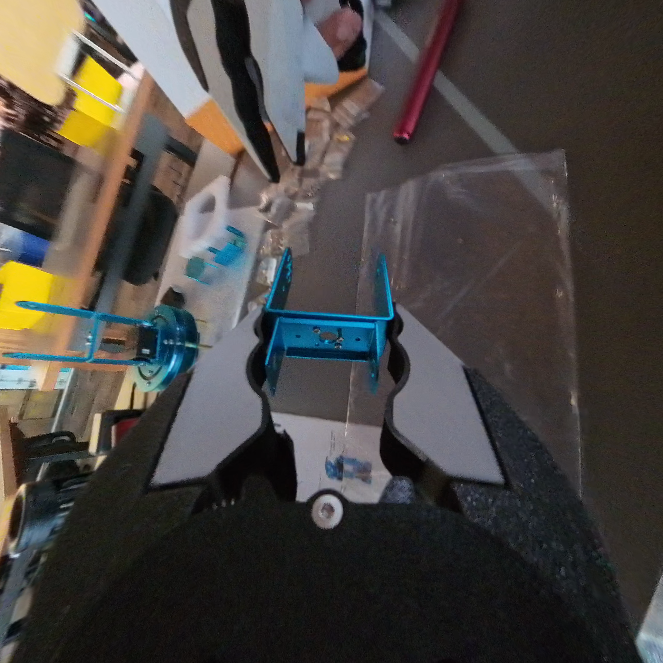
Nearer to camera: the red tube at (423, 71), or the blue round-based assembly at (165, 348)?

The red tube.

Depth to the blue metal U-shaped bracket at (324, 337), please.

5.0 in.

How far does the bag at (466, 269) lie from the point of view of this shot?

9.4 in.

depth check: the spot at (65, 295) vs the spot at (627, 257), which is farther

The spot at (65, 295).

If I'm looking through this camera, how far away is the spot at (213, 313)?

17.6 in.

